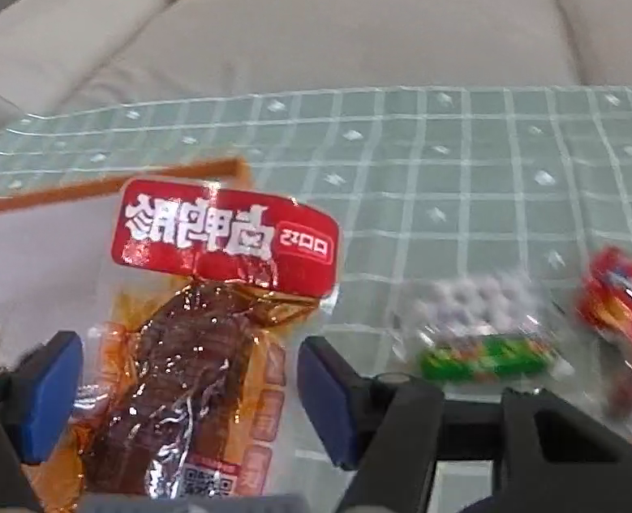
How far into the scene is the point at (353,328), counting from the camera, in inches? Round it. About 16 in.
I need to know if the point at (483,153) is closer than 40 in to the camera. Yes.
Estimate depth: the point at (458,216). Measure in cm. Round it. About 48 cm.
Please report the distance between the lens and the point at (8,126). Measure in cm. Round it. About 77 cm.
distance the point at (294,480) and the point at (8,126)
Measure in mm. About 684 mm.
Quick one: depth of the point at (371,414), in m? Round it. About 0.10 m.
